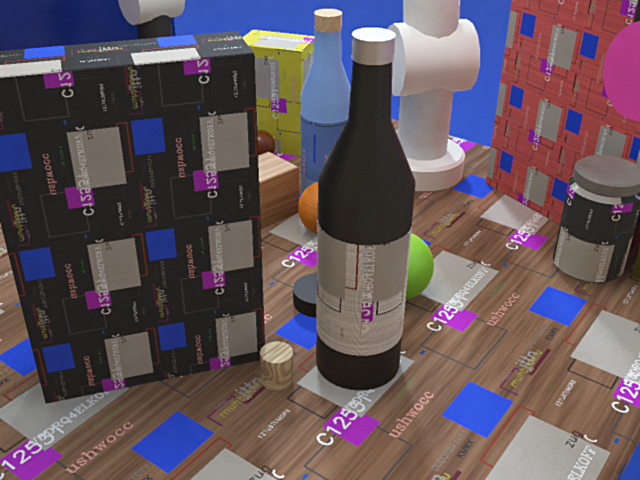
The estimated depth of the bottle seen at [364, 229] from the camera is 57 centimetres.
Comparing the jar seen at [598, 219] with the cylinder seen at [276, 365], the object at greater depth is the jar.
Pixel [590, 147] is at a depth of 83 centimetres.
